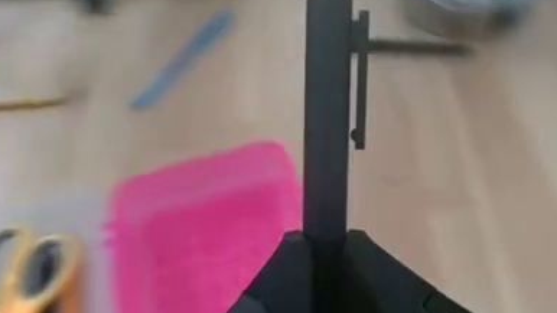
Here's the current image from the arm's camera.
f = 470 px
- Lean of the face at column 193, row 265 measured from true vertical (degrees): 90°
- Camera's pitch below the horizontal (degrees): 52°
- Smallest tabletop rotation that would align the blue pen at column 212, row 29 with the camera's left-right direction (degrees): 60°
